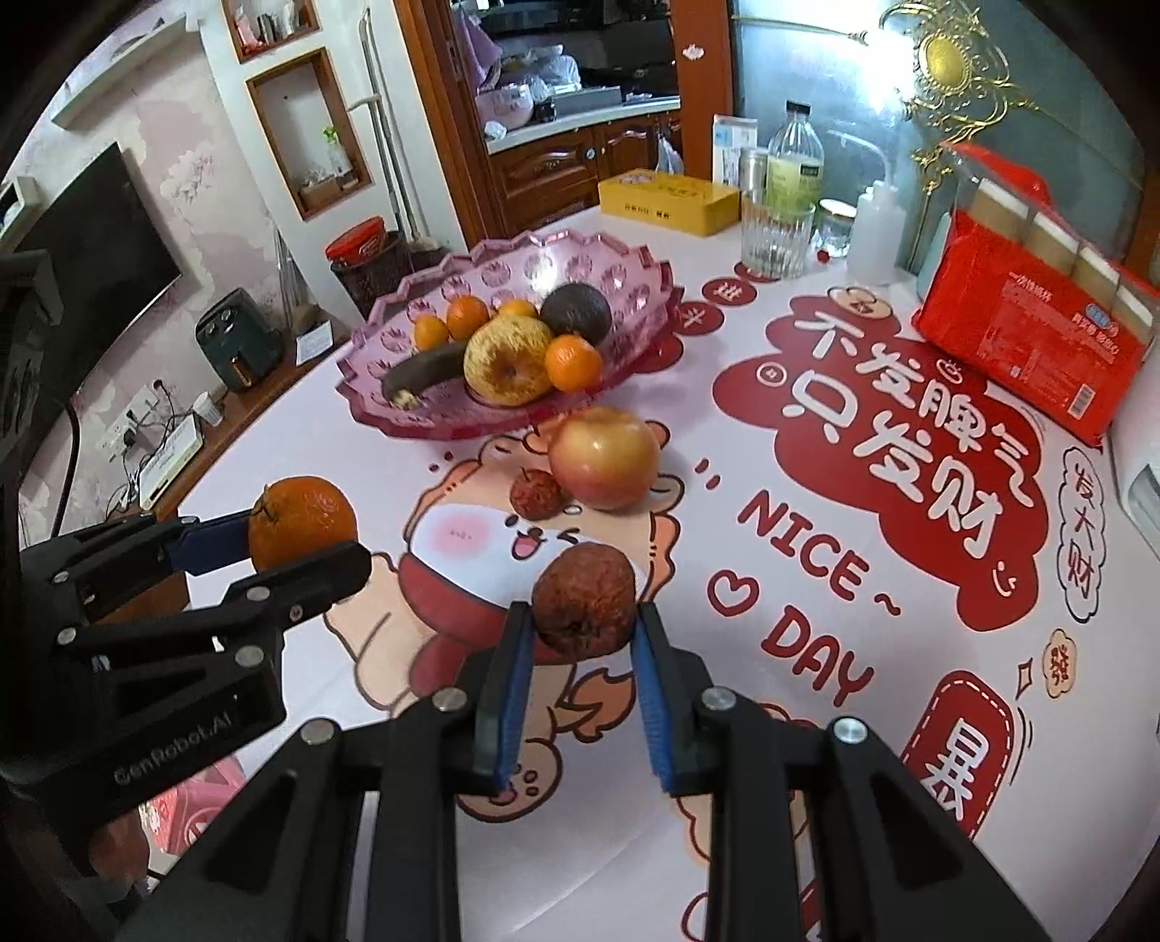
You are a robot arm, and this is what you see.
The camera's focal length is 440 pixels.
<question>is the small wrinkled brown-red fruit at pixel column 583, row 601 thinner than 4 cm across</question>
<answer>Yes</answer>
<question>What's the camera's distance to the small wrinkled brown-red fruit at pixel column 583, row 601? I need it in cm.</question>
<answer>10.6 cm</answer>
